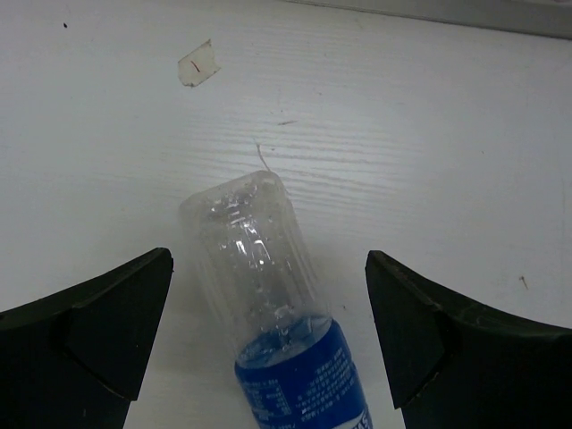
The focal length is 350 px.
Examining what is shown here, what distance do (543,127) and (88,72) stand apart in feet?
1.00

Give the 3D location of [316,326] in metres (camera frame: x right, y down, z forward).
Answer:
(0.021, 0.060, 0.192)

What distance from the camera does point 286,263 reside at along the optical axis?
231 mm

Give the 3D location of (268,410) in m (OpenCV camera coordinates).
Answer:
(-0.005, 0.098, 0.177)

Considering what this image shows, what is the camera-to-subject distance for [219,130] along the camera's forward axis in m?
0.23

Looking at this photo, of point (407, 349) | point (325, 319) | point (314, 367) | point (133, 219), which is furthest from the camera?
point (133, 219)

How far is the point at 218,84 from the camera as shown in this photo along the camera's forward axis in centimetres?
22.9

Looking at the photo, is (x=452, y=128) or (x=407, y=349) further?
(x=452, y=128)

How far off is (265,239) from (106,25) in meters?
0.17

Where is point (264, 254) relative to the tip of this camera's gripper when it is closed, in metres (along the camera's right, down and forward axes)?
(-0.004, 0.007, 0.082)

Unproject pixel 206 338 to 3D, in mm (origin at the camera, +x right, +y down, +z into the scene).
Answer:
(-48, 80, 232)

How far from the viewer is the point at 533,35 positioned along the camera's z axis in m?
0.23

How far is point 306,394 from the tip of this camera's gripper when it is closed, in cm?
7.7

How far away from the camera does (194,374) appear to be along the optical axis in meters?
0.23

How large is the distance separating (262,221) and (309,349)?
0.09 meters

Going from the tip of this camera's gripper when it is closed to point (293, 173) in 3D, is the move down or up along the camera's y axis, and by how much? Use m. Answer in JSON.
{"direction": "up", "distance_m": 0.046}

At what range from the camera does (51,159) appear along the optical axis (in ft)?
0.74

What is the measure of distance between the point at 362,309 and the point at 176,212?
0.14 m

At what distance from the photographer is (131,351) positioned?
11.4 cm

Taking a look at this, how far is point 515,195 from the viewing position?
234 mm

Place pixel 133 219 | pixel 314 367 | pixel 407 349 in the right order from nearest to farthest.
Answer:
pixel 407 349 → pixel 314 367 → pixel 133 219

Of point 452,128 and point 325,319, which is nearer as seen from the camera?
point 325,319

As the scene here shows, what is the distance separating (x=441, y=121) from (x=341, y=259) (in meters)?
0.11

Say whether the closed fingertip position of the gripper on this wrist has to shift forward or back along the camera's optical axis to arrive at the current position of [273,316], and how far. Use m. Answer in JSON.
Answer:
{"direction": "forward", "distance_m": 0.066}

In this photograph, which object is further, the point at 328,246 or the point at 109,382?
the point at 328,246

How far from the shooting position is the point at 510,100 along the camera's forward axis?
9.18 inches

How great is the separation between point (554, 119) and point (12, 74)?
36.0 centimetres
